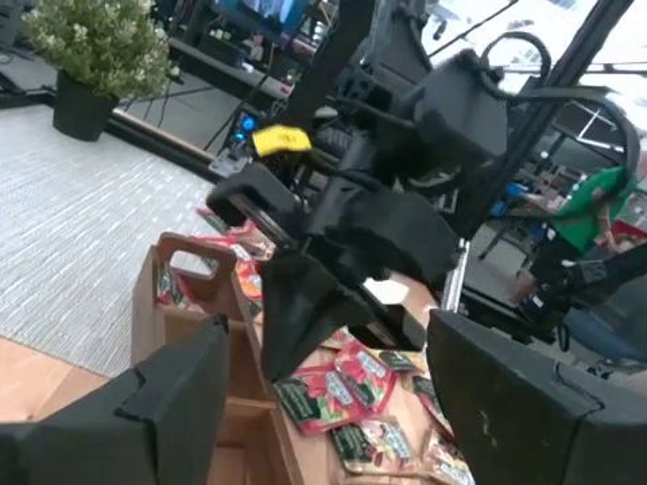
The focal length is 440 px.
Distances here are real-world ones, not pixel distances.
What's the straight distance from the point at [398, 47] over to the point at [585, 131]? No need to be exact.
Measured point to point, the point at [398, 47] and the point at [585, 131] are 4595 millimetres apart.
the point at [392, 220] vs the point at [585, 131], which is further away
Of the pair the point at [392, 220] and the point at [585, 131], the one farther out is the point at [585, 131].
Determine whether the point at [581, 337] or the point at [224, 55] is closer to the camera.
From the camera's viewpoint, the closer of the point at [581, 337] and the point at [224, 55] is the point at [224, 55].
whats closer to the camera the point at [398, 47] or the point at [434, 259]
Of the point at [398, 47] and the point at [434, 259], the lower depth value goes to the point at [434, 259].
